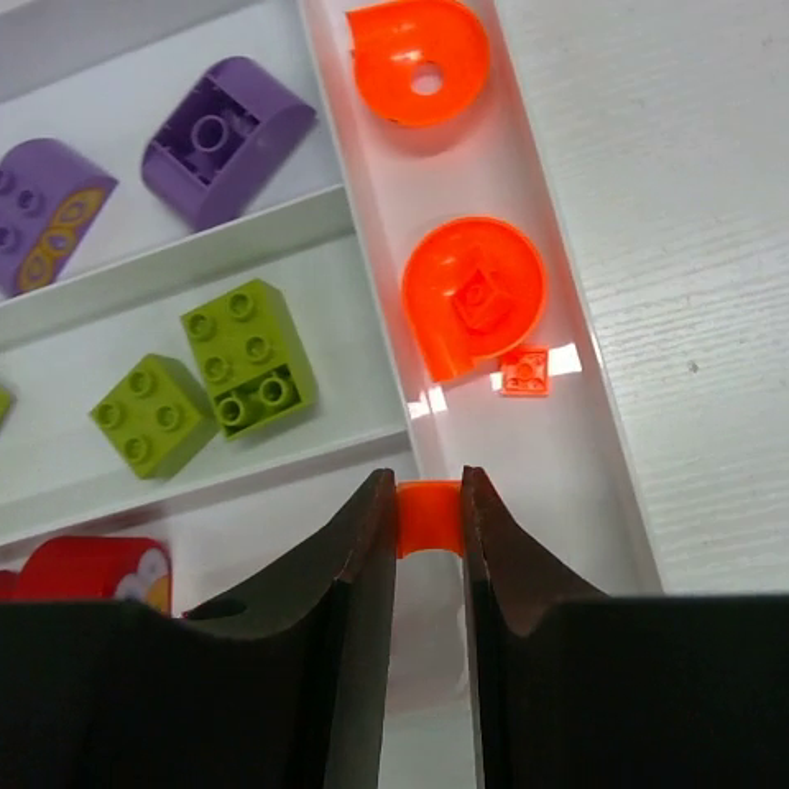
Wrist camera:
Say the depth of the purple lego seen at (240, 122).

0.226 m

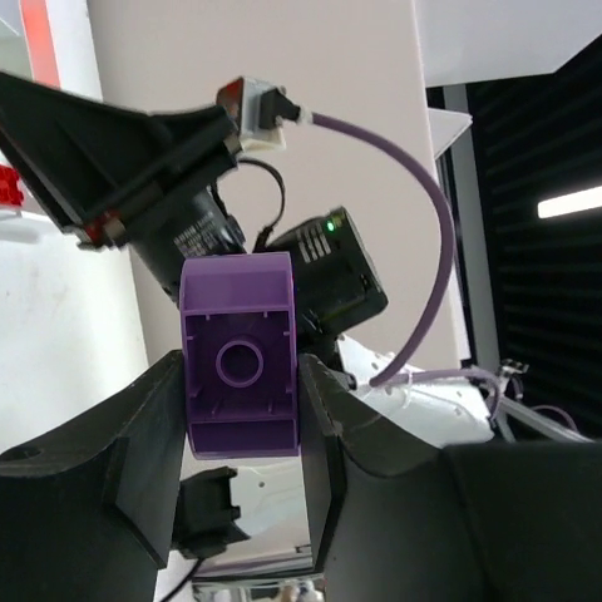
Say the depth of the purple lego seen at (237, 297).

0.139 m

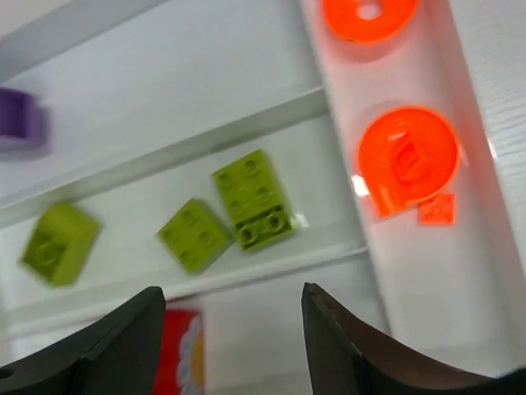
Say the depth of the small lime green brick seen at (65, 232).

0.260 m

